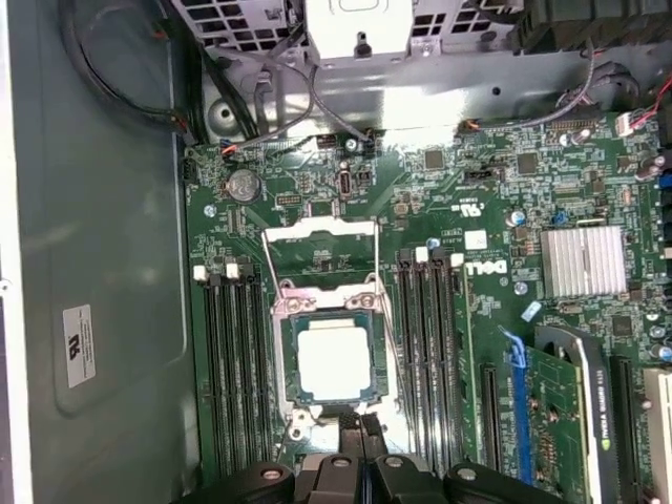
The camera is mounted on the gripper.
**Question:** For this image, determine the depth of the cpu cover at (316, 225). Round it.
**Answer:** It's roughly 10 inches from the lens.

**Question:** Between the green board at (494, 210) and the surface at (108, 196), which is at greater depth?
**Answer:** I think the green board at (494, 210).

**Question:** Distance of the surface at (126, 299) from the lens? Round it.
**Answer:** That's 8 inches.

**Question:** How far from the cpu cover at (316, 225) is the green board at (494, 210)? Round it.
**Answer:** 4 inches

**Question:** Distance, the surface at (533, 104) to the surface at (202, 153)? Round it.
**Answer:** Approximately 9 inches.

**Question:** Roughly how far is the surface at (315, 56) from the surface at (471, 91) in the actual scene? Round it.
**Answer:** Best guess: 5 inches.

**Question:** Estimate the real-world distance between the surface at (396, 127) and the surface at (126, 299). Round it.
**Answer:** Around 8 inches.

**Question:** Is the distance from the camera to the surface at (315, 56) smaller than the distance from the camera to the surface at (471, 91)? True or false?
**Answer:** True

